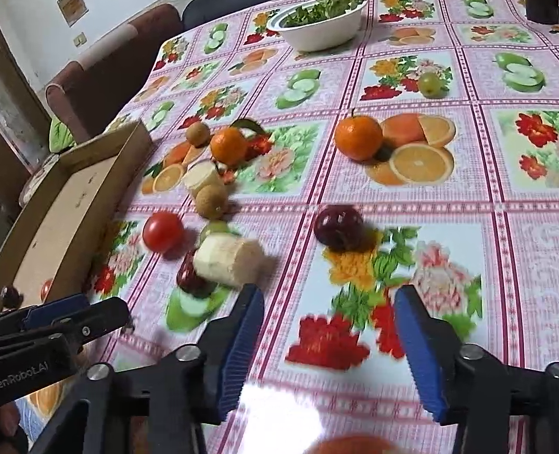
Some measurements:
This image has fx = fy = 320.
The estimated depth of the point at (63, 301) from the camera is 0.195 m.
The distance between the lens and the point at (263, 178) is 0.263 m.
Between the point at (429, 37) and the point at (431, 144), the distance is 0.236 m.
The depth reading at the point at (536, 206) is 0.148 m.
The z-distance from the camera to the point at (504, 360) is 0.106 m.
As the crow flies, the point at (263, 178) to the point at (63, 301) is 0.190 m.
